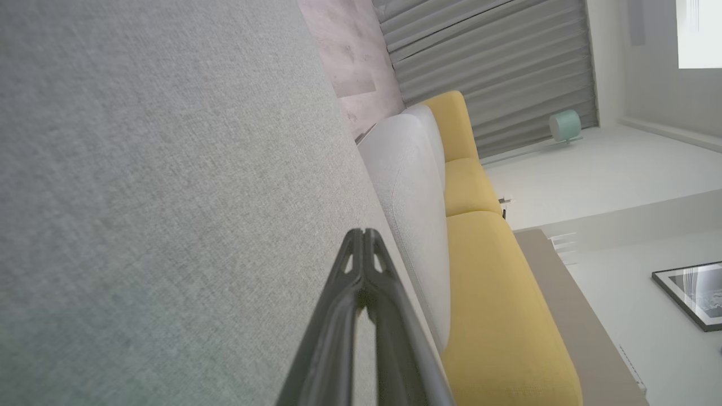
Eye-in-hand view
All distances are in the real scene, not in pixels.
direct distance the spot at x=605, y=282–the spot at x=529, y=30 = 275 centimetres
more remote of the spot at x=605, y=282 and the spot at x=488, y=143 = the spot at x=488, y=143
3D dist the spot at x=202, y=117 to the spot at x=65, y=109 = 6 centimetres
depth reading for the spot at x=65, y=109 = 9 centimetres
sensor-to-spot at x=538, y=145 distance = 324 centimetres
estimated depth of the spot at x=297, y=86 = 25 centimetres
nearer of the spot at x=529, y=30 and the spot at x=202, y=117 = the spot at x=202, y=117
